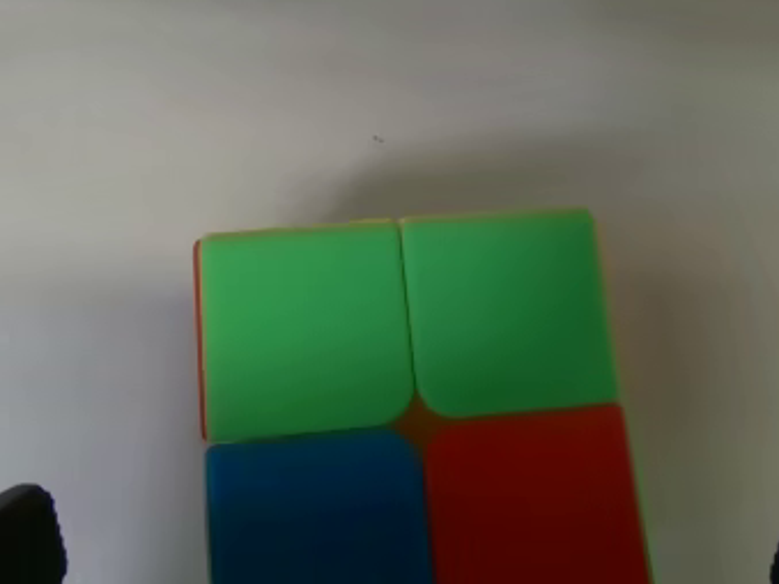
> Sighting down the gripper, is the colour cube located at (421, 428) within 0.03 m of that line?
Yes
